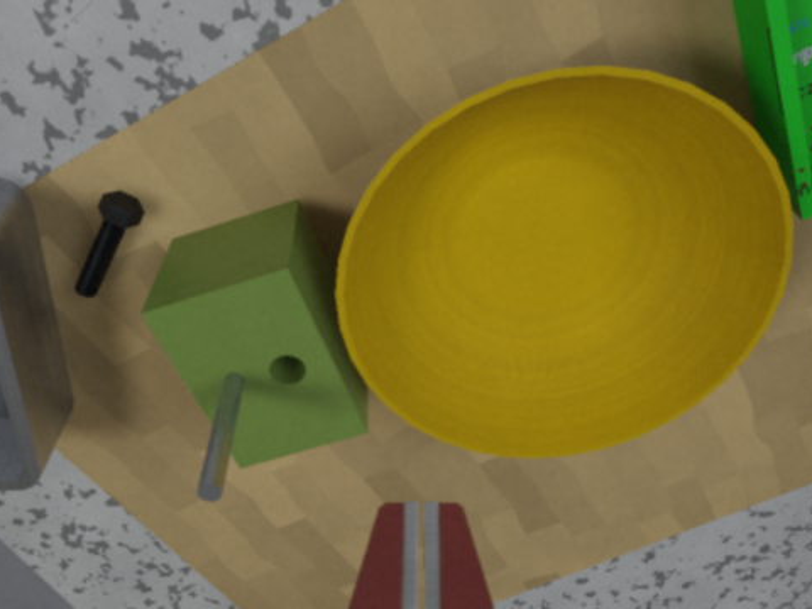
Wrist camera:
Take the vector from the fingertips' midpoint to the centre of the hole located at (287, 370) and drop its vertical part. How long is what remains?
Around 0.11 metres.
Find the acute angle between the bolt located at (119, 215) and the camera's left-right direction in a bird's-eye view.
Around 59°.
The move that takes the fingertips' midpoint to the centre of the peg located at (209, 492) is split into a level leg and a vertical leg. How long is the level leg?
Around 0.12 metres.
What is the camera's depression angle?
Around 56°.
